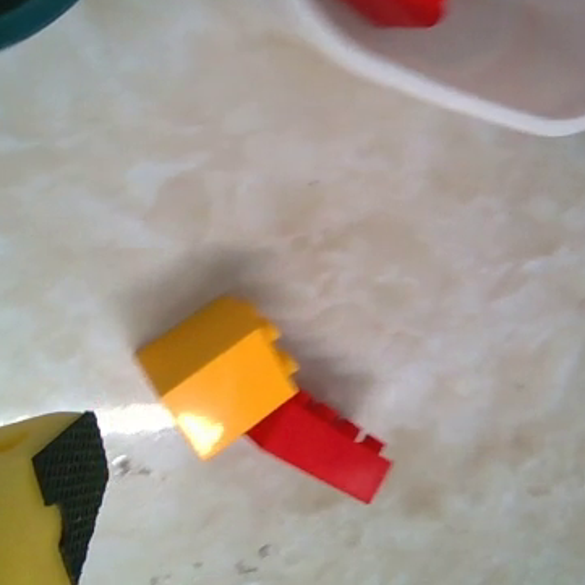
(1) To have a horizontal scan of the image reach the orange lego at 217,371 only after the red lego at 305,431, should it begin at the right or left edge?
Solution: right
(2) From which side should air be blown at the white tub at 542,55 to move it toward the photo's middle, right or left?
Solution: right
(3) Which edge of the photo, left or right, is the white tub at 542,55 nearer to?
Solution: right
